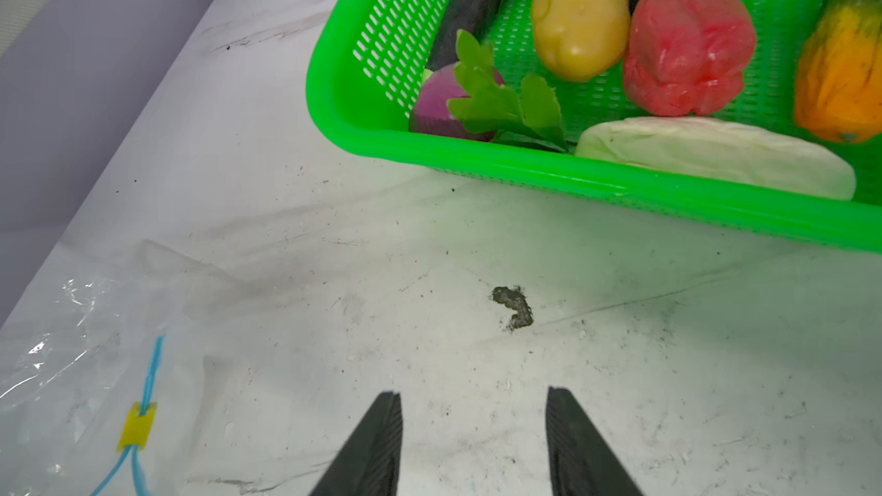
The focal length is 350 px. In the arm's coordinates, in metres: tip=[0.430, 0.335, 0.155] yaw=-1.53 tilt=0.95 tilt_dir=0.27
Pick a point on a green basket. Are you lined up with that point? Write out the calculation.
Green basket: at (571, 175)
Going straight down, the gripper lands at: (532, 395)
Offset right in the image ≈ 0.037 m
Offset up in the image ≈ 0.079 m
Image right, in the arm's axes = (cos(yaw), sin(yaw)) = (cos(-1.53), sin(-1.53)) = (0.041, -0.999)
Image up, in the arm's axes = (-sin(yaw), cos(yaw)) = (0.999, 0.041)
Move = offset right × image right + offset up × image up = 0.037 × (0.041, -0.999) + 0.079 × (0.999, 0.041) = (0.080, -0.034) m
Goal = tip + move = (0.430, 0.335) + (0.080, -0.034) = (0.510, 0.301) m
Length of the move = √(0.080² + (-0.034)²) = 0.087 m
Lined up (within 0.02 m)? 0.087 ≥ 0.02, so no
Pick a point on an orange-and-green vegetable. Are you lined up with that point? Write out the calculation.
Orange-and-green vegetable: at (869, 45)
Going straight down, the gripper lands at: (532, 395)
Offset right in the image ≈ 0.189 m
Offset up in the image ≈ 0.147 m
Image right, in the arm's axes = (cos(yaw), sin(yaw)) = (cos(-1.53), sin(-1.53)) = (0.041, -0.999)
Image up, in the arm's axes = (-sin(yaw), cos(yaw)) = (0.999, 0.041)
Move = offset right × image right + offset up × image up = 0.189 × (0.041, -0.999) + 0.147 × (0.999, 0.041) = (0.155, -0.183) m
Goal = tip + move = (0.430, 0.335) + (0.155, -0.183) = (0.585, 0.152) m
Length of the move = √(0.155² + (-0.183)²) = 0.240 m
Lined up (within 0.02 m)? 0.240 ≥ 0.02, so no
